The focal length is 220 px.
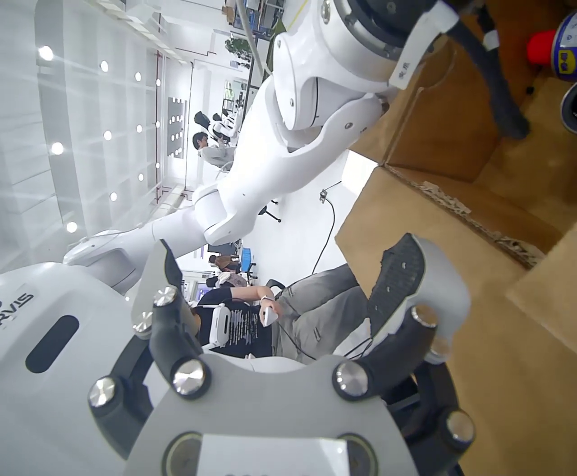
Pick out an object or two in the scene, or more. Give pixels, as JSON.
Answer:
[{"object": "red cap", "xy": [547, 46]}]

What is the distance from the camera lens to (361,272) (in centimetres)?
25.7

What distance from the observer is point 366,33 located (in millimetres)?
110

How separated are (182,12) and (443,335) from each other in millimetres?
7720

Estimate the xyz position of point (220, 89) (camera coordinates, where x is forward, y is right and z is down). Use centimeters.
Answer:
(583.4, -169.0, -387.5)

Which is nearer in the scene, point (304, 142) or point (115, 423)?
point (115, 423)

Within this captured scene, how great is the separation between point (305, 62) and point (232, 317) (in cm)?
103.3

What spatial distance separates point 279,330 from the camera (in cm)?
100.6

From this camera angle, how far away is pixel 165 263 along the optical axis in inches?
3.88

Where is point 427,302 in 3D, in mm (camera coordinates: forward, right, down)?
(70, 50, 25)

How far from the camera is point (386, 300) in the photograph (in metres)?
0.086

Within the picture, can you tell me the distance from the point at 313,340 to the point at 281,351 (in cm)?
18.1

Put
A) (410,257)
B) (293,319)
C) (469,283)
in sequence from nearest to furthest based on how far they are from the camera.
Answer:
1. (410,257)
2. (469,283)
3. (293,319)

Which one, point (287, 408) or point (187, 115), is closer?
point (287, 408)

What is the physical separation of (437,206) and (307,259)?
2.141 metres

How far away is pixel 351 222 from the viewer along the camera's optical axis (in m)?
0.292

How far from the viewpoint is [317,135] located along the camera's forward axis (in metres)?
0.190

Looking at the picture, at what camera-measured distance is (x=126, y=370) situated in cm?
7.1
